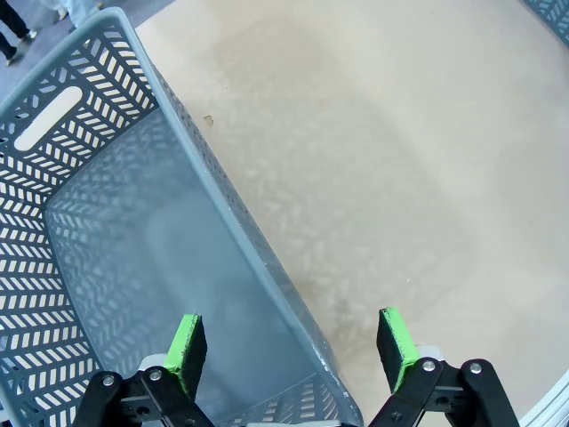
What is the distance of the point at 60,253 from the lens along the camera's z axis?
0.911 ft

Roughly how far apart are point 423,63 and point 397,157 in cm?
10.6

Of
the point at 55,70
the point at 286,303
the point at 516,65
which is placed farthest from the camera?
the point at 516,65

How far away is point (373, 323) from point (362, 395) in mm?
62

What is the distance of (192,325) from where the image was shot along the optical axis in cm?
12.1

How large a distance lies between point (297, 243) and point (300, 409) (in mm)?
126

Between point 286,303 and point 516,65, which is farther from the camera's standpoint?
point 516,65

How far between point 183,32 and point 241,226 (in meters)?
0.290

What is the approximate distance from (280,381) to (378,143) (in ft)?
0.690

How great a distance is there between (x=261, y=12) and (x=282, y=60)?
7.4cm

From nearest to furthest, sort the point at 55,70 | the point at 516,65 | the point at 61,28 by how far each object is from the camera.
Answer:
the point at 55,70 < the point at 516,65 < the point at 61,28

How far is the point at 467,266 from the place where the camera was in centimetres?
23.2

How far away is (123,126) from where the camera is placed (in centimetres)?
28.3

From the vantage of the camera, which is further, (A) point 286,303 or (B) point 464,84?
(B) point 464,84

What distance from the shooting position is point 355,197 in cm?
25.4

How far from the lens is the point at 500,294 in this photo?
0.732 feet

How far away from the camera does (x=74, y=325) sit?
0.825 feet

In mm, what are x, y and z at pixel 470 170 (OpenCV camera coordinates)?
(161, -38, 244)

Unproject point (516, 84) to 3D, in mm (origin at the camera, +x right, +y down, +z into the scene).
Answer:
(240, -133, 249)

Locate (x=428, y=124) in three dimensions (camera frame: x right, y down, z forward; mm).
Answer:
(127, -78, 255)

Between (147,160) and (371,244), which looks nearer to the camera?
(371,244)

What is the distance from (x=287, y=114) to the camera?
10.77 inches

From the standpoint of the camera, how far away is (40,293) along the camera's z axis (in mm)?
231
